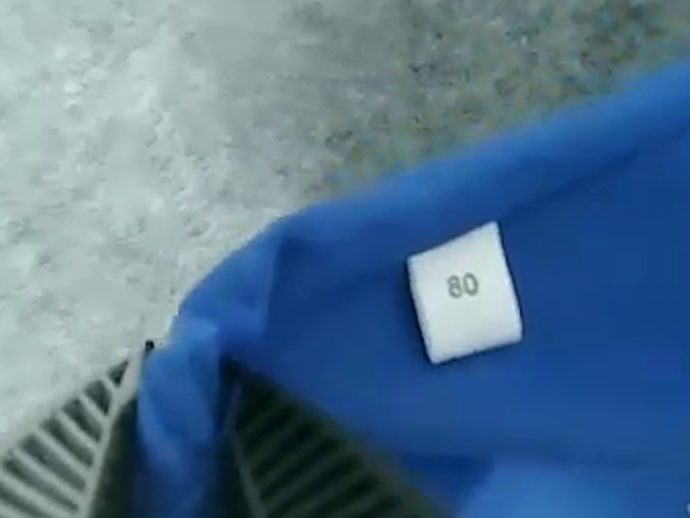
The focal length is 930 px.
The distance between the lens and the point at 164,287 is 25 cm.
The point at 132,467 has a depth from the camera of 12 cm.
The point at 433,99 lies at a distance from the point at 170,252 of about 8 cm.
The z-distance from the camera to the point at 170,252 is 24 cm.
